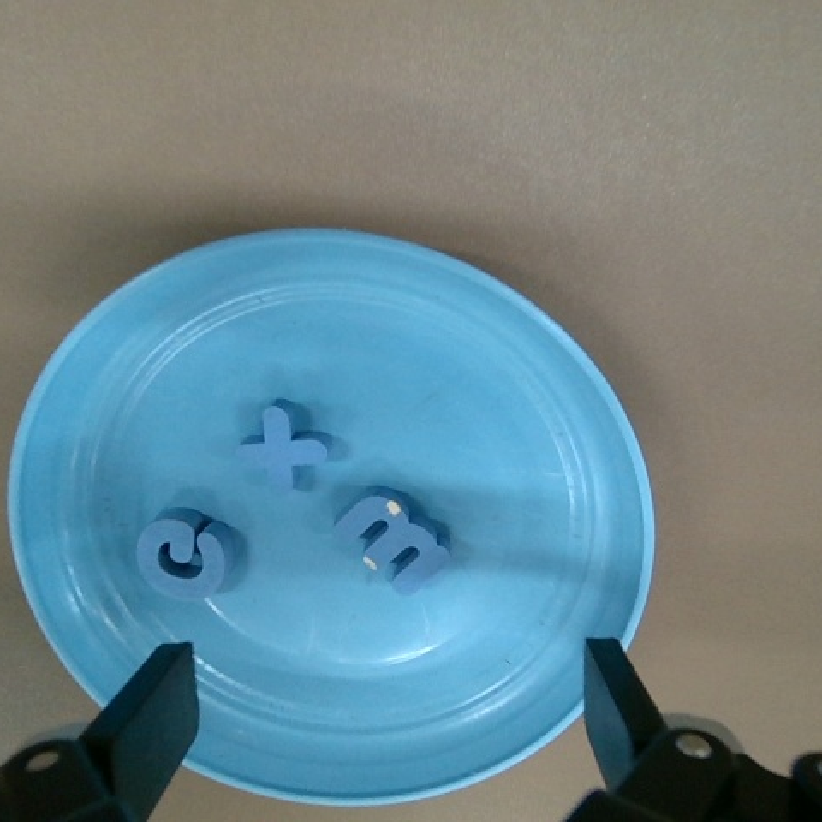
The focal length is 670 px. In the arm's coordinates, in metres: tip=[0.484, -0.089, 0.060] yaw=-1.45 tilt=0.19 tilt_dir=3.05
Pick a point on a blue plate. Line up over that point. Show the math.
Blue plate: at (351, 692)
Where the gripper would land: (405, 545)
Error right in the image ~ -0.022 m
Error up in the image ~ -0.063 m
Image right, in the arm's axes = (cos(yaw), sin(yaw)) = (cos(-1.45), sin(-1.45)) = (0.121, -0.993)
Image up, in the arm's axes = (-sin(yaw), cos(yaw)) = (0.993, 0.121)
Move = error right * image right + error up * image up = -0.022 * (0.121, -0.993) + (-0.063) * (0.993, 0.121) = (-0.065, 0.014) m
Target = tip + move = (0.484, -0.089) + (-0.065, 0.014) = (0.419, -0.075) m
Length of the move = sqrt((-0.065)**2 + 0.014**2) = 0.066 m
Already lined up (within 0.02 m)? 0.066 >= 0.02, so no
